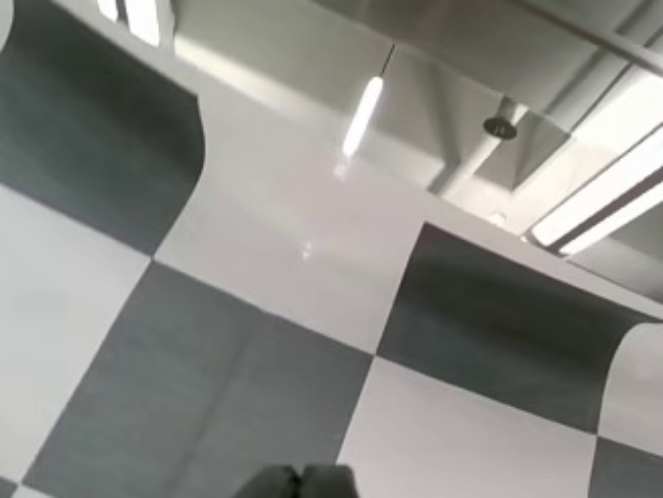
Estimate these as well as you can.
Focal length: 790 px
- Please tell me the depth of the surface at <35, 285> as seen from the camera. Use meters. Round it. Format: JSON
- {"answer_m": 0.48}
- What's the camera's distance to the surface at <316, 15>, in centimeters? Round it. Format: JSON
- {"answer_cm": 347}
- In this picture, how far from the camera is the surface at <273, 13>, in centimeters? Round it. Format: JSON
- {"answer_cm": 358}
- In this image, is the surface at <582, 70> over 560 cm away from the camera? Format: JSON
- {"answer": false}
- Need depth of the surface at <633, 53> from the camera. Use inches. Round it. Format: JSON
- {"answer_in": 88}
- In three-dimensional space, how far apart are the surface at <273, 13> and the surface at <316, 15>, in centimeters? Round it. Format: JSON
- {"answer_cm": 22}
